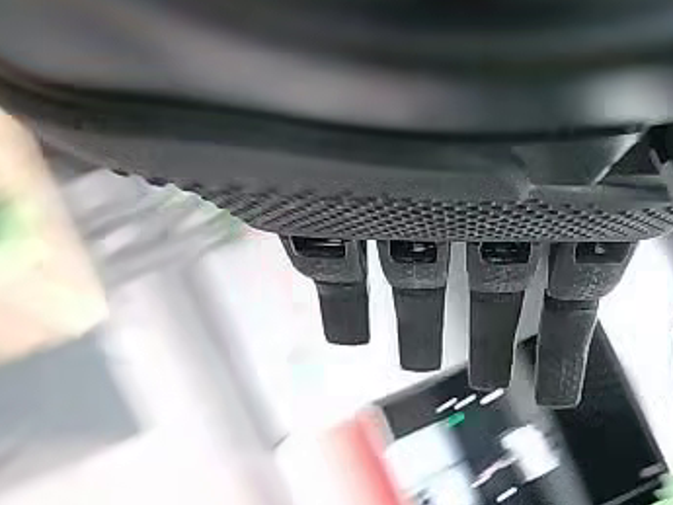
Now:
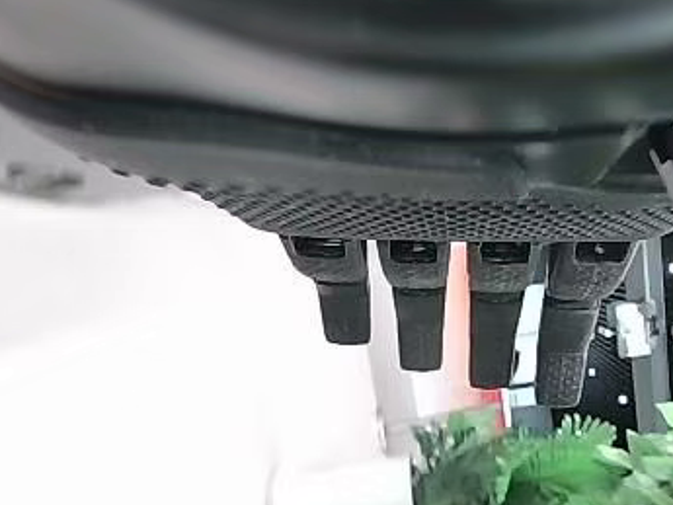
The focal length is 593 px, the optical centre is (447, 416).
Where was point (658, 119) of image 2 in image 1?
on the gripper
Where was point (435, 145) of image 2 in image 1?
on the gripper
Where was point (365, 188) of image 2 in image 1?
on the gripper
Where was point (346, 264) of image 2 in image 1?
on the gripper
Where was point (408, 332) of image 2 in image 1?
on the gripper
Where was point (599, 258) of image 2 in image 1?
on the gripper
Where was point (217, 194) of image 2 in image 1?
on the gripper
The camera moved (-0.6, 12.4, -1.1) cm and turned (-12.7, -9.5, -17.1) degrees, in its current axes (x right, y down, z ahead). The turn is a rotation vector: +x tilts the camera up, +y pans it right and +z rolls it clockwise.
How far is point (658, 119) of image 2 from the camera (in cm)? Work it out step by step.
Same point in image 1: it moves with the camera, so can't triangulate
Estimated depth ≈ 5.0 cm
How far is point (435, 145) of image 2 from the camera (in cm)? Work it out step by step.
Same point in image 1: it moves with the camera, so can't triangulate
Estimated depth ≈ 5.3 cm
